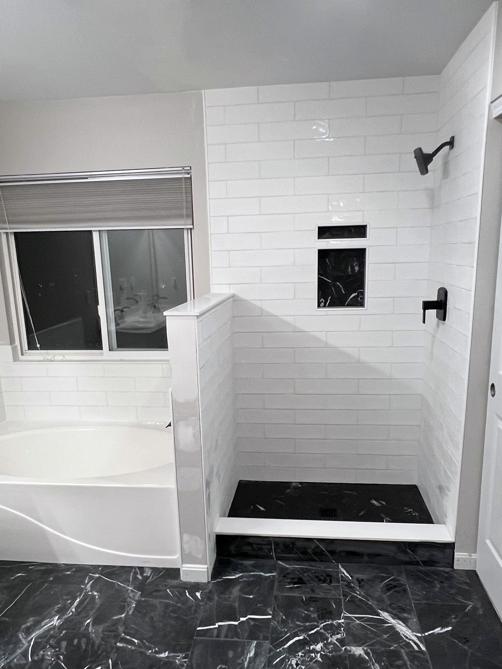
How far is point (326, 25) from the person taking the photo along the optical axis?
2.38 m

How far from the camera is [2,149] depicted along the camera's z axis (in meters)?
3.45

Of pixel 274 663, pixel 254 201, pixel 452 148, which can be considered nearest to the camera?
pixel 274 663

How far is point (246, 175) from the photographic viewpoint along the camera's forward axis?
330 cm

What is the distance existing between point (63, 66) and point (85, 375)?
5.81 feet

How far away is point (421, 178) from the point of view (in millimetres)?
3190

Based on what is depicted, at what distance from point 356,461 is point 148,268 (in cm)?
186

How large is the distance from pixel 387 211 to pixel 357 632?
7.46ft

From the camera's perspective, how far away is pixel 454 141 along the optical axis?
9.04ft

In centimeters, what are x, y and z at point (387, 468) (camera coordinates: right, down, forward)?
(89, 90, 345)

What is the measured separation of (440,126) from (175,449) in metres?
2.25

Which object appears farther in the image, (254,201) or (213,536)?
(254,201)

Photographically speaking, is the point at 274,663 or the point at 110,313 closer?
the point at 274,663

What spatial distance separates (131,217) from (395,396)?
2.00m

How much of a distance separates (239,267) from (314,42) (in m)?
1.26

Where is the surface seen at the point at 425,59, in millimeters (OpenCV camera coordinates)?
(867, -1352, 2857)

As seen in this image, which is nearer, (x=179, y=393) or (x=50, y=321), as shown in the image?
(x=179, y=393)

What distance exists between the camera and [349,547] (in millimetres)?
2595

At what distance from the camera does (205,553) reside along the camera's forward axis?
95.9 inches

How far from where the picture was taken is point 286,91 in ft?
10.5

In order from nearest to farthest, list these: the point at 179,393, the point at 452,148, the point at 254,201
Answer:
the point at 179,393 < the point at 452,148 < the point at 254,201

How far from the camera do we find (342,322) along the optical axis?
11.0ft

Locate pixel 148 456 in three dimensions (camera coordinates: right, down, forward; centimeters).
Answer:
(-66, 80, 336)
